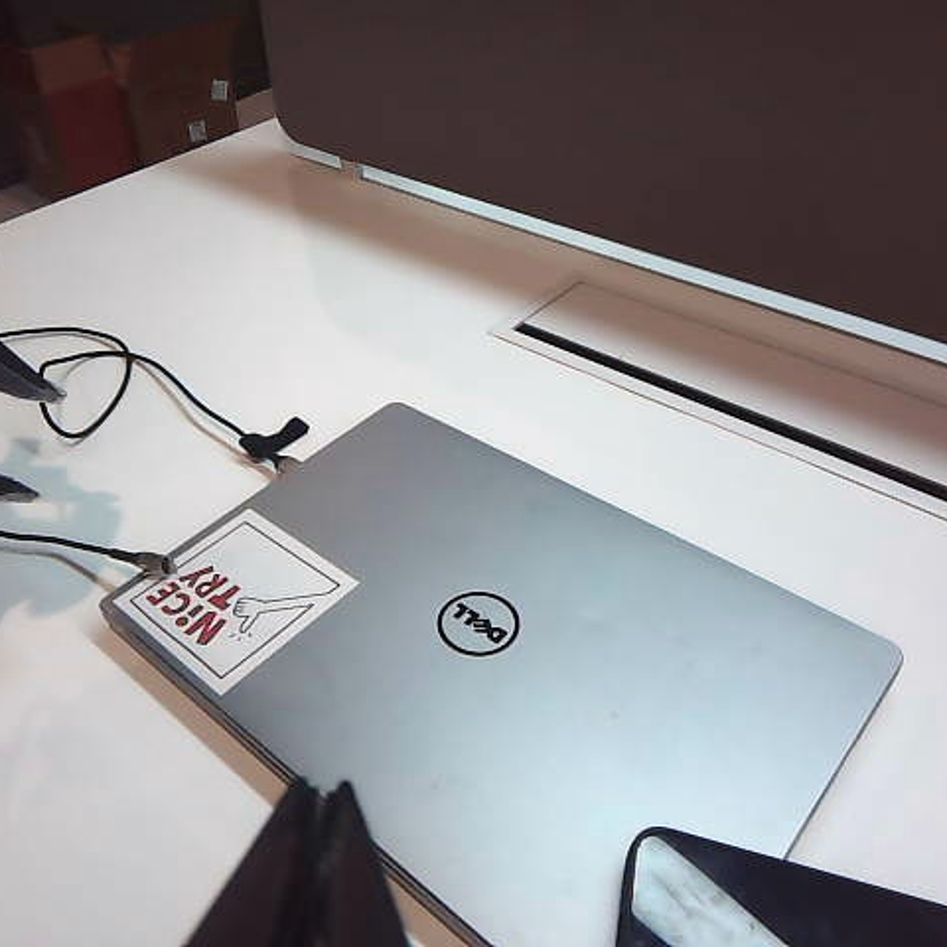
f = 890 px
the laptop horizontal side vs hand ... Right.
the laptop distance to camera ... 16.2 inches.
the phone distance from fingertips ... 11.3 inches.
